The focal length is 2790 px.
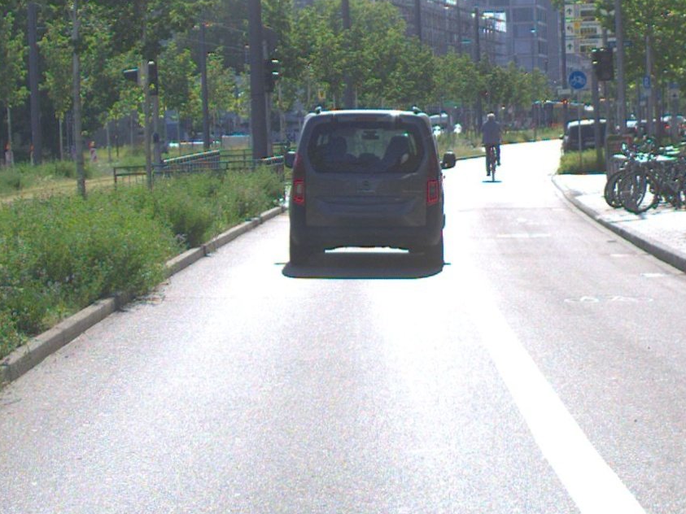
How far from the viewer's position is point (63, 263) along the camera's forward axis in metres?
23.5

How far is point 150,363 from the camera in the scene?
1857 cm

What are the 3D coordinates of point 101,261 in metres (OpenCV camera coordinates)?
(-2.07, 0.04, 23.93)

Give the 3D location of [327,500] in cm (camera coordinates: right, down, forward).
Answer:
(-6, 101, 1164)

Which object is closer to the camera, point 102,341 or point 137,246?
point 102,341

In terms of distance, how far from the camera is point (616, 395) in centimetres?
1599

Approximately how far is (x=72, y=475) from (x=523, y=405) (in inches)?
146

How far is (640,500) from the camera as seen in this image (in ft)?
37.8

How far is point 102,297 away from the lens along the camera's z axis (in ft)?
76.4

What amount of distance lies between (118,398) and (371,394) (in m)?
1.46

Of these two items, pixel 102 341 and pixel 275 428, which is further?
pixel 102 341

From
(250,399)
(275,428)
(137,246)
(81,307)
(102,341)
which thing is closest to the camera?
(275,428)

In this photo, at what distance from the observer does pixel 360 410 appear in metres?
15.4

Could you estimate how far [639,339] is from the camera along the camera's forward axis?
1988cm

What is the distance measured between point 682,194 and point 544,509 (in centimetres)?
3550

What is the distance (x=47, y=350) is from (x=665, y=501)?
7.21 metres

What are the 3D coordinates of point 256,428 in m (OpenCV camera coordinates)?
(-0.45, 0.88, 14.50)

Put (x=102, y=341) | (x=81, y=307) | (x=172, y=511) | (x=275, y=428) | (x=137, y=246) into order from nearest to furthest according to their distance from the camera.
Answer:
(x=172, y=511), (x=275, y=428), (x=102, y=341), (x=81, y=307), (x=137, y=246)

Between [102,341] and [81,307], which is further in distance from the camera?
[81,307]

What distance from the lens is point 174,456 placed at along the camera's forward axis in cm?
1327

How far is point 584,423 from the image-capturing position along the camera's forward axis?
14496mm

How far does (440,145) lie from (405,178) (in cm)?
53

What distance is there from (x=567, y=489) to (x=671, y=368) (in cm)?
603
